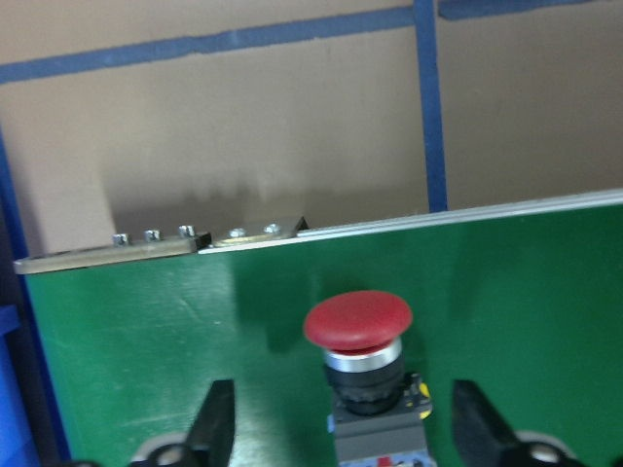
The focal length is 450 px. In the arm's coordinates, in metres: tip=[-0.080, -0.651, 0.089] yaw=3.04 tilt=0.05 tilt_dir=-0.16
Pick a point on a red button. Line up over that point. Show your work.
Red button: pixel (362, 320)
Going straight down, the gripper lands at: (348, 388)
Gap right in the image ≈ 0.006 m
Gap up in the image ≈ 0.024 m
Image right, in the arm's axes = (cos(yaw), sin(yaw)) = (cos(3.04), sin(3.04)) = (-0.995, 0.101)
Image up, in the arm's axes = (-sin(yaw), cos(yaw)) = (-0.101, -0.995)
Move = gap right × image right + gap up × image up = 0.006 × (-0.995, 0.101) + 0.024 × (-0.101, -0.995) = (-0.008, -0.023) m
Target = tip + move = (-0.080, -0.651) + (-0.008, -0.023) = (-0.088, -0.674) m
Length of the move = √((-0.008)² + (-0.023)²) = 0.024 m
Already lined up (within 0.02 m)? 0.024 ≥ 0.02, so no
